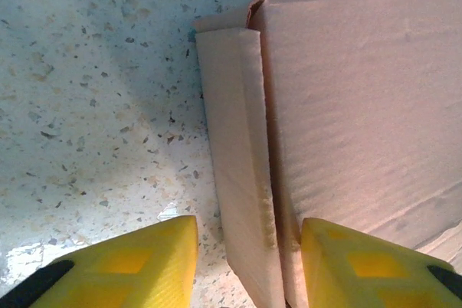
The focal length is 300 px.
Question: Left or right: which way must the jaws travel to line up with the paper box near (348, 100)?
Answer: Right for the paper box near (348, 100).

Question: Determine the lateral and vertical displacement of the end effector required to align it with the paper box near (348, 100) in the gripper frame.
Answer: Shift 3.1cm to the right and 3.6cm up.

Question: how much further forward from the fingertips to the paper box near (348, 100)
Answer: Around 2.1cm to go.

